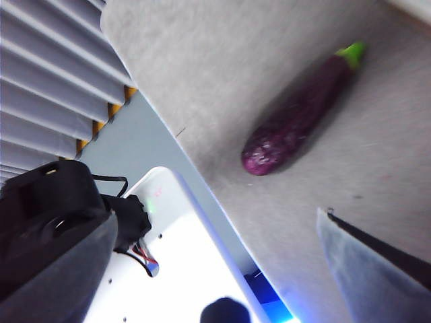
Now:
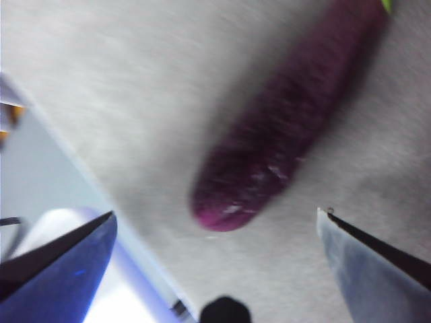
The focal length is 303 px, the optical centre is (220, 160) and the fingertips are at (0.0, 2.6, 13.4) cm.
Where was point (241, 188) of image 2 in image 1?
[270, 147]
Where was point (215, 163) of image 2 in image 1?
[257, 134]
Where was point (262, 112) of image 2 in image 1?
[284, 110]
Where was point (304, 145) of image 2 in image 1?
[306, 130]
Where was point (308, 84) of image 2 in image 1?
[309, 98]
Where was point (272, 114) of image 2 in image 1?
[288, 111]
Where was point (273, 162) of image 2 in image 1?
[288, 135]
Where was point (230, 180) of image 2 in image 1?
[264, 143]
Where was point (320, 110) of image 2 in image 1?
[315, 113]
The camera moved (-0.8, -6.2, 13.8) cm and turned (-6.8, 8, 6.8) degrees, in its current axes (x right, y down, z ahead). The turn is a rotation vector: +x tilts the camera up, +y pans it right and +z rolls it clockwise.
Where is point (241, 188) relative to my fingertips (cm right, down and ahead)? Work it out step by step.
In image 1: (270, 147)
Lens distortion: small
Without the rotation = (270, 147) rotated by (6.8, -8, -6.8) degrees = (224, 108)
Parallax in y = 108 - 188 = -80 px
Pixels from centre = 108 - 160 = -52 px
Depth = (focal length * move down - pixels from centre * move ahead) / parallax = (303 * (-6.2) - (-52) * 13.8) / (-80) = (-1878.6 - (-717.6)) / (-80) = -1161 / (-80) = 14.5 cm
Right of the camera = (x - centre x) * depth / focal length = (241 - 220) * 14.5 / 303 = 1.0 cm
Down from the camera = (y - centre y) * depth / focal length = (188 - 160) * 14.5 / 303 = 1.3 cm
From the fingertips = (right, down, depth) - fingertips = (1.0, 1.3, 14.5) - (0.0, 2.6, 13.4) = (1.0, -1.3, 1.1) cm
Between the fingers? maybe
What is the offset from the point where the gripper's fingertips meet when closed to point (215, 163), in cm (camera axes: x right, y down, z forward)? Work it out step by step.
In image 1: (257, 134)
Lens distortion: small
Without the rotation = (257, 134) rotated by (6.8, -8, -6.8) degrees = (209, 96)
Parallax in y = 96 - 163 = -67 px
Pixels from centre = 96 - 160 = -64 px
Depth = (focal length * move down - pixels from centre * move ahead) / parallax = (303 * (-6.2) - (-64) * 13.8) / (-67) = (-1878.6 - (-883.2)) / (-67) = -995.4 / (-67) = 14.9 cm
Right of the camera = (x - centre x) * depth / focal length = (215 - 220) * 14.9 / 303 = -0.2 cm
Down from the camera = (y - centre y) * depth / focal length = (163 - 160) * 14.9 / 303 = 0.1 cm
From the fingertips = (right, down, depth) - fingertips = (-0.2, 0.1, 14.9) - (0.0, 2.6, 13.4) = (-0.2, -2.5, 1.5) cm
Between the fingers? no
